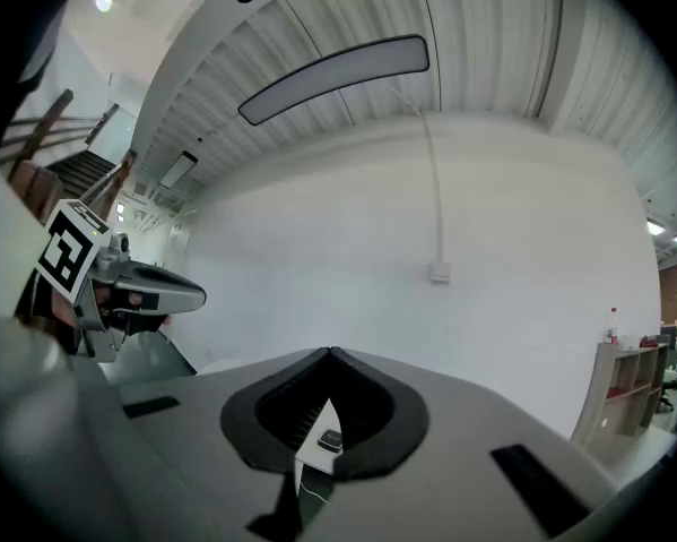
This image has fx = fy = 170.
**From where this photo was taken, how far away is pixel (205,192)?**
Seen from the camera, pixel (205,192) lies at a depth of 2.22 m.

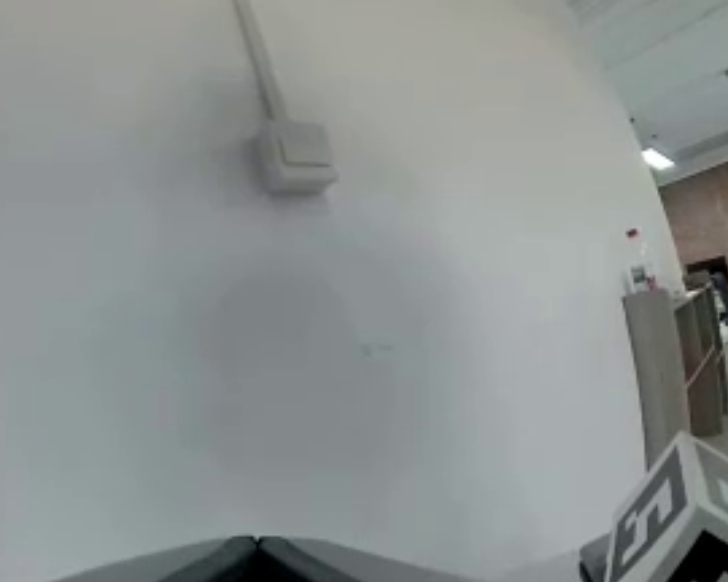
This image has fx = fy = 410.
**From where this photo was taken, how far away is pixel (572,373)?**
Seen from the camera, pixel (572,373) lies at a depth of 0.86 m.

